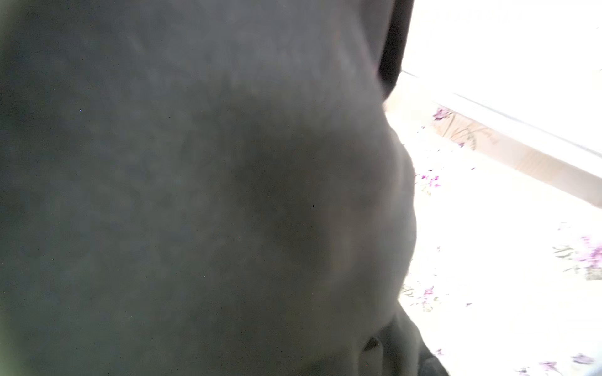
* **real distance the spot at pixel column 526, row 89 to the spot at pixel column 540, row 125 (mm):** 47
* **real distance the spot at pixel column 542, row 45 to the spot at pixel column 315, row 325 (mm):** 402
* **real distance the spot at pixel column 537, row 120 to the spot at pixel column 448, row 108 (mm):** 105
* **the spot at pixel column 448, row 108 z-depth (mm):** 295
